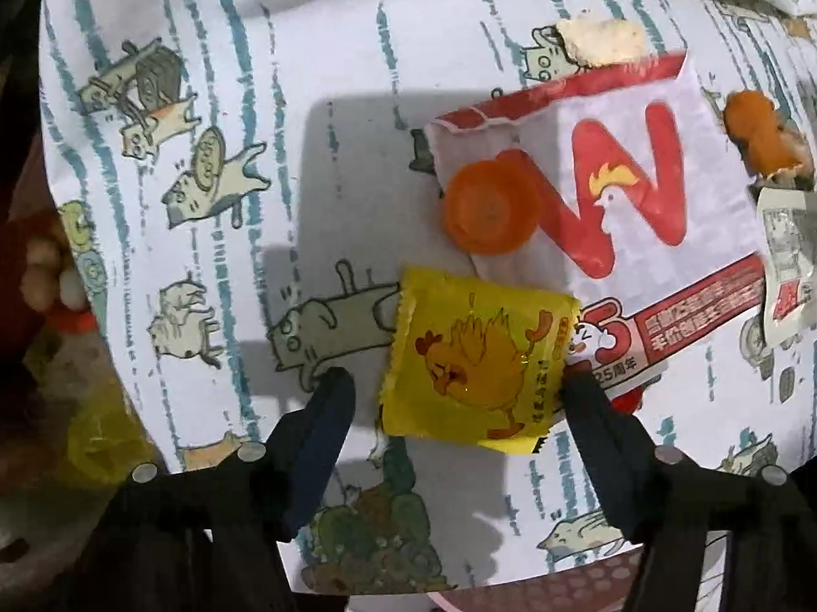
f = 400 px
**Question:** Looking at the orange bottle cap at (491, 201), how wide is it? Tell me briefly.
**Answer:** The orange bottle cap at (491, 201): about 33 mm.

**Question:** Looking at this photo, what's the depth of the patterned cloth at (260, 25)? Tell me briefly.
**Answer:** Somewhere near 127 mm.

